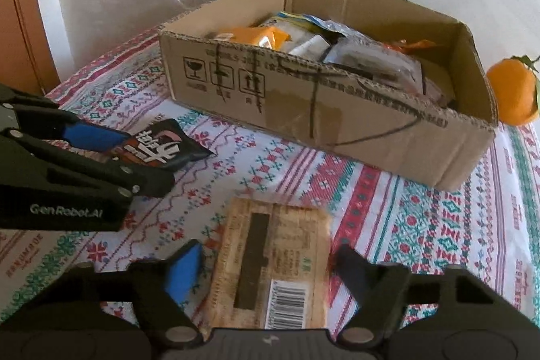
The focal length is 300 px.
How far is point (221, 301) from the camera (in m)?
0.12
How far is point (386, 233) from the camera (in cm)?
17.7
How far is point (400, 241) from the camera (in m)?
0.17
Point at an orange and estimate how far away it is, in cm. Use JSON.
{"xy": [516, 91], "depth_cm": 24.4}
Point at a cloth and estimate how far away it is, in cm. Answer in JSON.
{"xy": [421, 224], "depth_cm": 18.1}
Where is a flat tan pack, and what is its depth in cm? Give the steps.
Pixel: (271, 264)
Edges: (214, 265), (328, 276)
Apparent size = √((328 - 214)² + (276 - 265)²) = 115 px
True size ≈ 5.0 cm
Depth = focal length · true size / apparent size = 300 · 5.0 / 115 = 13.0 cm
